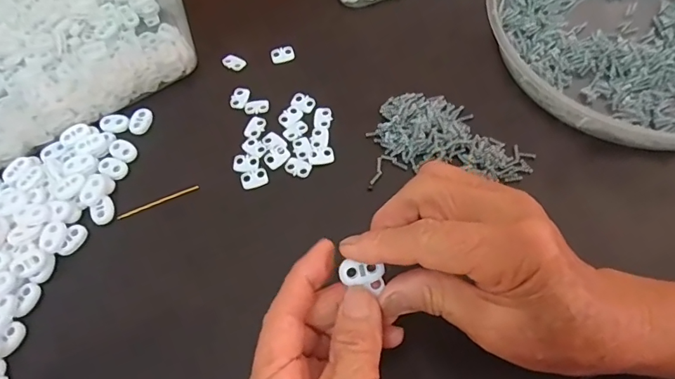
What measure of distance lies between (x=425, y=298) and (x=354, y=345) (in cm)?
4.0

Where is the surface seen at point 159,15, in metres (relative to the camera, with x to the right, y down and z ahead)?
(-0.156, -0.153, 0.408)

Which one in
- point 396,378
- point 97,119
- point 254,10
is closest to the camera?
point 396,378

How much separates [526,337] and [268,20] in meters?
0.329

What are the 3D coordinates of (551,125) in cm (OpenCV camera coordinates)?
(15.5, -4.6, 33.7)

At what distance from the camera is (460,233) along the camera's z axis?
0.194 metres

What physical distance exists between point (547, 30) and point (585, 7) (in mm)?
49

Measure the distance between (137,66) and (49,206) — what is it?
4.76 inches

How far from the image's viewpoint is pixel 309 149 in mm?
341

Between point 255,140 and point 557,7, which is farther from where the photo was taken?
point 557,7

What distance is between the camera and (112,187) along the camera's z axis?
1.098ft

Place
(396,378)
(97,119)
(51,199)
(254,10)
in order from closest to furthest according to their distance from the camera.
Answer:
(396,378)
(51,199)
(97,119)
(254,10)

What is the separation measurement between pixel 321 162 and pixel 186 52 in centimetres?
14.7

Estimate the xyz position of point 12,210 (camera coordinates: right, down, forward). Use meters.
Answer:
(-0.219, 0.014, 0.313)

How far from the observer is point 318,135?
348 mm

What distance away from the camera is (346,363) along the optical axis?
19.8 cm

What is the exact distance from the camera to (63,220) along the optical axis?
0.319 metres

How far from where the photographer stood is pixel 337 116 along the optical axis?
0.355 m

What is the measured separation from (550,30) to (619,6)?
0.247ft

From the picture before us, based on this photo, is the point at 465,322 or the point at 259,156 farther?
the point at 259,156

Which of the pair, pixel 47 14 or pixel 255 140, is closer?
pixel 255 140

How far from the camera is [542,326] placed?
0.619 feet

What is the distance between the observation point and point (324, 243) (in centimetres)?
23.3
